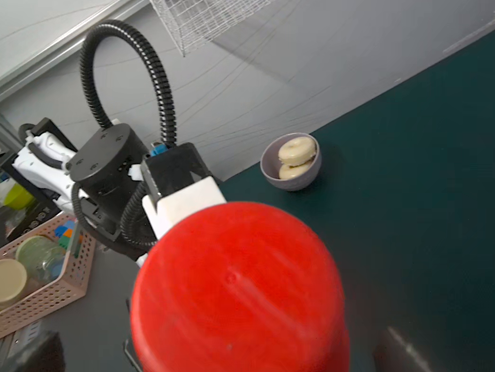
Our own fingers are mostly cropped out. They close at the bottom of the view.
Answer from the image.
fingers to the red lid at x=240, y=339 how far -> 1.4 centimetres
